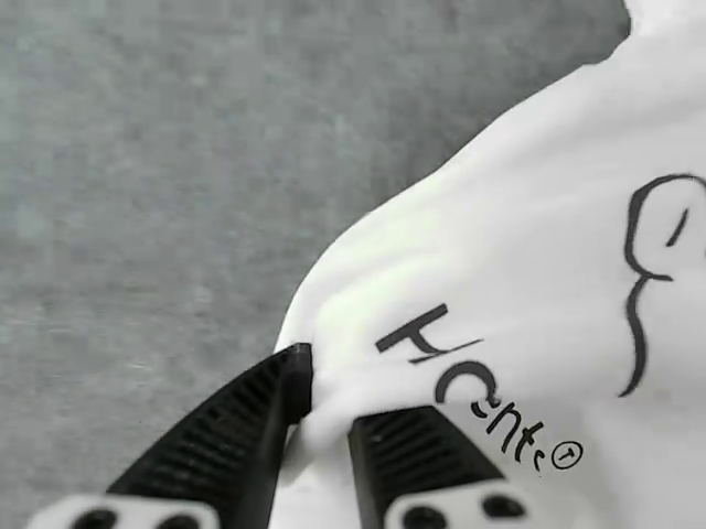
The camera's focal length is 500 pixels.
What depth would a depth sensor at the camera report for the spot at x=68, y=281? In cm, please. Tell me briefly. Its depth is about 18.6 cm.
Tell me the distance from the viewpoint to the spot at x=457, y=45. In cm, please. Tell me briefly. Estimated at 16.0 cm.
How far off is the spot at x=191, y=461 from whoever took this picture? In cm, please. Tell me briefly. The spot at x=191, y=461 sits about 8.6 cm away.
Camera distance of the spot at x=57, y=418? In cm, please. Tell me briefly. The spot at x=57, y=418 sits about 19.9 cm away.
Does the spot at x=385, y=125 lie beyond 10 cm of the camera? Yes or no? yes
